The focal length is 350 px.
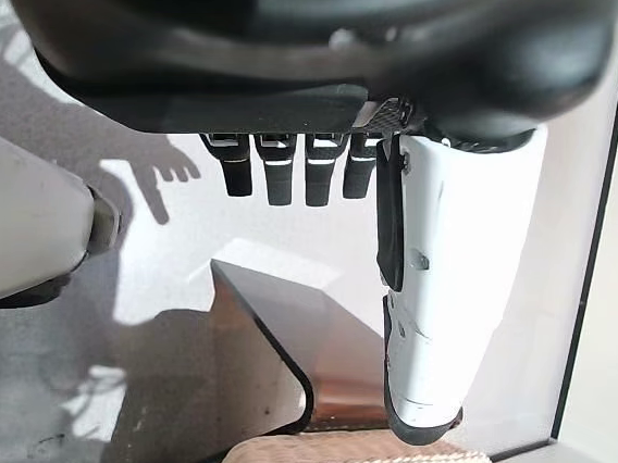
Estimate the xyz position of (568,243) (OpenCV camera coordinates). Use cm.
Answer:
(104.5, 5.1, 143.3)

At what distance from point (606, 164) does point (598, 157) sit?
0.077 metres

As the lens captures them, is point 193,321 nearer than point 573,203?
Yes

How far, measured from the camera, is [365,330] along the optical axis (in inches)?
22.55

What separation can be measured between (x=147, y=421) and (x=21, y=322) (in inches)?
9.33

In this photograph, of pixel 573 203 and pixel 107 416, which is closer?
pixel 107 416

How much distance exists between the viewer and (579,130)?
139.5 cm

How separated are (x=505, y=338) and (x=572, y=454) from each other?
698mm

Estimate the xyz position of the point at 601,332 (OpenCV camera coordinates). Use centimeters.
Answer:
(120.0, 41.4, 146.5)

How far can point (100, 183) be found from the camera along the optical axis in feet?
1.601

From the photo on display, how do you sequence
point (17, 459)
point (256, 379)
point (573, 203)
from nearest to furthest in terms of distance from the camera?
point (17, 459)
point (256, 379)
point (573, 203)

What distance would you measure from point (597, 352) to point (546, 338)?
0.284 metres

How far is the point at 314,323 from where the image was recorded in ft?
1.603

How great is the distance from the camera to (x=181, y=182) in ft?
1.807

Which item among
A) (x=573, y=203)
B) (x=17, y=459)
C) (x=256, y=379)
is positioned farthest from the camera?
(x=573, y=203)

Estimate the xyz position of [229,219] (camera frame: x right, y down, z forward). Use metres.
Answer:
(-0.140, -0.021, 0.602)

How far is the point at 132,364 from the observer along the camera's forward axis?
0.527 m

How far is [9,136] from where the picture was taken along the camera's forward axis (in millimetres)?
430

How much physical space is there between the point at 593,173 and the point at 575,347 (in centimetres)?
74.6

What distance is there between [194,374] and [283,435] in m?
0.342

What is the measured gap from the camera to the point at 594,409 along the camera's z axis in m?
1.449

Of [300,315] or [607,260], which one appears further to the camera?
[607,260]

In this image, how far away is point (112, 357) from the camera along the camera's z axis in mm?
510
